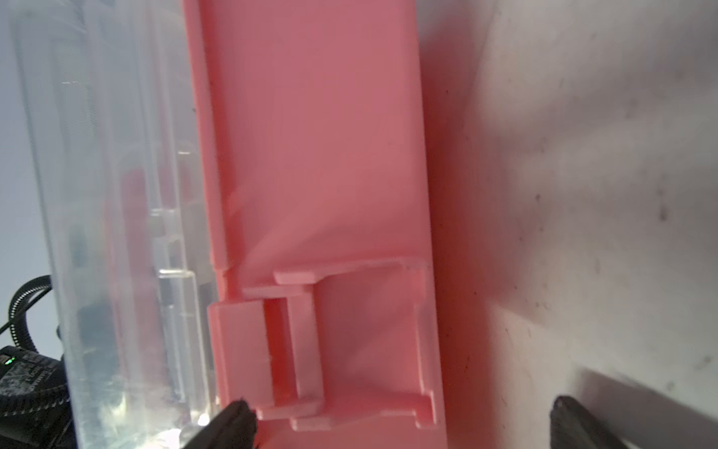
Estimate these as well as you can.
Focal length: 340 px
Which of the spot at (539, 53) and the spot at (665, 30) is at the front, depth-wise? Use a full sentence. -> Between the spot at (539, 53) and the spot at (665, 30), the one closer to the camera is the spot at (665, 30).
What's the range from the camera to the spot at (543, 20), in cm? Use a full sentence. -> Measured from the camera, the spot at (543, 20) is 8.5 centimetres away.
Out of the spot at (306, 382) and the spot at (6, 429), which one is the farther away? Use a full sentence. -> Seen from the camera, of the spot at (306, 382) and the spot at (6, 429) the further one is the spot at (6, 429).
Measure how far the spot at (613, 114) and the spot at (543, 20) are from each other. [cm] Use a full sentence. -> The Euclidean distance from the spot at (613, 114) to the spot at (543, 20) measures 3.3 centimetres.
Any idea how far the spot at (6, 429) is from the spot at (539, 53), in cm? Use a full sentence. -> The segment joining the spot at (6, 429) and the spot at (539, 53) has a length of 35.8 centimetres.
